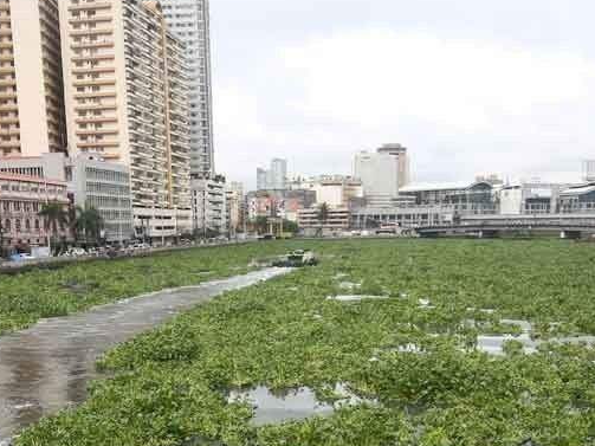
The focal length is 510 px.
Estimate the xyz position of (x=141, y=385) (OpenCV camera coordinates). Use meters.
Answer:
(-6.75, 7.01, 22.05)

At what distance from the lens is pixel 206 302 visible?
147 feet

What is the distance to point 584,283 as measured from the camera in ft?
174

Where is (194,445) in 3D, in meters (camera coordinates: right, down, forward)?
(-3.45, 7.45, 17.13)

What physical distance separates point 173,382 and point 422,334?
16181 millimetres

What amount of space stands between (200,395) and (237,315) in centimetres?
1738

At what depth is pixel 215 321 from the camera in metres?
35.8

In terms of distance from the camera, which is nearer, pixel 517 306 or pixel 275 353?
pixel 275 353

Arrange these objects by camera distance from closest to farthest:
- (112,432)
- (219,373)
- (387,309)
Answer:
(112,432)
(219,373)
(387,309)

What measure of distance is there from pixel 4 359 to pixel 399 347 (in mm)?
22161

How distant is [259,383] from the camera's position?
23366 mm

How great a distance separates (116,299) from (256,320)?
724 inches

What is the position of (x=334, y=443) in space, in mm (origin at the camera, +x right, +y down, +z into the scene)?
(1180, 7160, 16764)

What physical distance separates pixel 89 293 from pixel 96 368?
25.3 meters

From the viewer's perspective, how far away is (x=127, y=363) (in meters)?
26.1

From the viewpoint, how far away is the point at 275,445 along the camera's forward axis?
55.1ft

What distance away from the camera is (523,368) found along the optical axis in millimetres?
24152

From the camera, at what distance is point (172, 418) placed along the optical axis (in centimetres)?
1842

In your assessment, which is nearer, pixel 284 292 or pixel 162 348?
pixel 162 348

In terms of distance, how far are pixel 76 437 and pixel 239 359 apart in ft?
32.9

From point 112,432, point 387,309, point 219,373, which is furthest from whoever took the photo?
point 387,309

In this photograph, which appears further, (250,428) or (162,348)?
(162,348)

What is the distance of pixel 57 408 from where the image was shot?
20682mm
